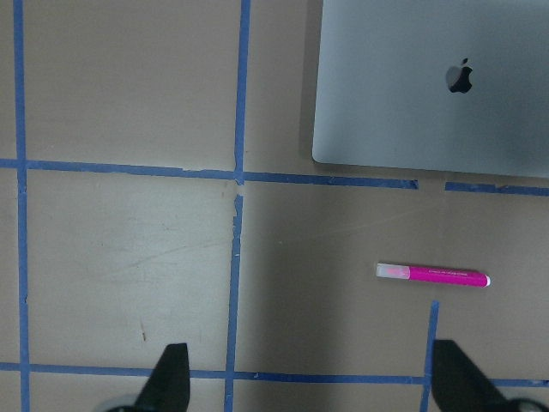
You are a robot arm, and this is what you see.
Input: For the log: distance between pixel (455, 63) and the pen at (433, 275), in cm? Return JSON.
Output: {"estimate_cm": 23.9}
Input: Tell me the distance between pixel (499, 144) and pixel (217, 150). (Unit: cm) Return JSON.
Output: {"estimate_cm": 31.7}
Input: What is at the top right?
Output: A closed silver laptop
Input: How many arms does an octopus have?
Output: An octopus has eight arms.
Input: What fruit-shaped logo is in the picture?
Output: Apple
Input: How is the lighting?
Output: The lighting is somewhat dim, with soft shadows on the surface.
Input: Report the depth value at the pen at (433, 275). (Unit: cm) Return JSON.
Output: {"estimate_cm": 46.4}
